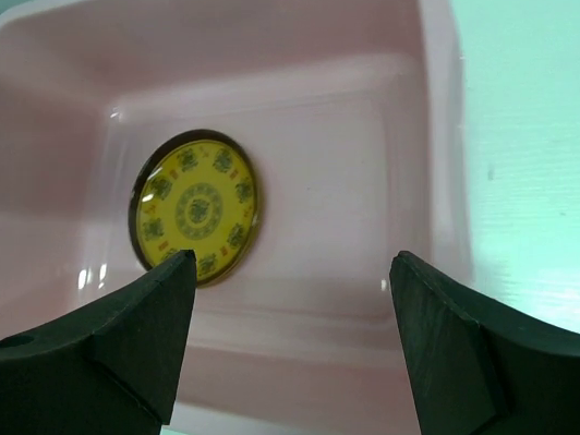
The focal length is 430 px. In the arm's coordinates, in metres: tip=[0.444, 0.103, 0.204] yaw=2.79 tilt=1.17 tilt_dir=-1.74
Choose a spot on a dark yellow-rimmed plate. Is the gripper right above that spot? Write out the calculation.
Dark yellow-rimmed plate: at (197, 197)
Spot straight below the gripper: (403, 292)
Error right in the picture ≈ -0.188 m
Error up in the picture ≈ 0.095 m
Picture right, in the arm's axes = (cos(yaw), sin(yaw)) = (cos(2.79), sin(2.79)) = (-0.939, 0.344)
Picture up, in the arm's axes = (-sin(yaw), cos(yaw)) = (-0.344, -0.939)
Move = error right × picture right + error up × picture up = -0.188 × (-0.939, 0.344) + 0.095 × (-0.344, -0.939) = (0.144, -0.154) m
New position = tip + move = (0.444, 0.103) + (0.144, -0.154) = (0.588, -0.051) m
Distance to move = √(0.144² + (-0.154)²) = 0.211 m
Lined up (within 0.02 m)? 0.211 ≥ 0.02, so no
